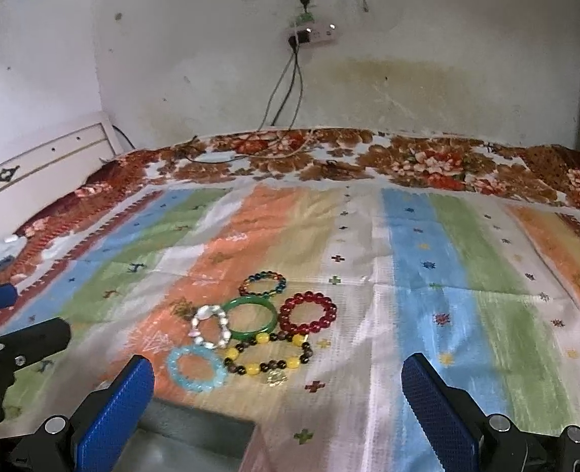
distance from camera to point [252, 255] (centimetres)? 50.5 centimetres from the camera.
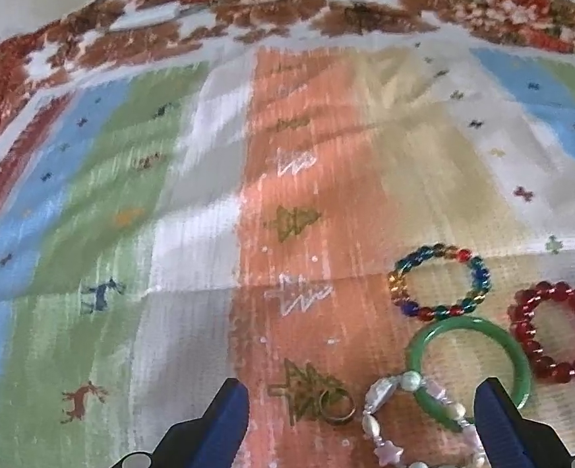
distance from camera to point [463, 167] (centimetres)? 32.5 centimetres from the camera.
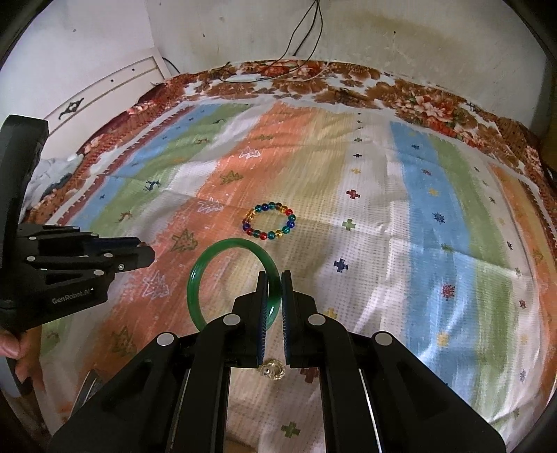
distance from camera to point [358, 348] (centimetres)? 6.4 centimetres from the camera.
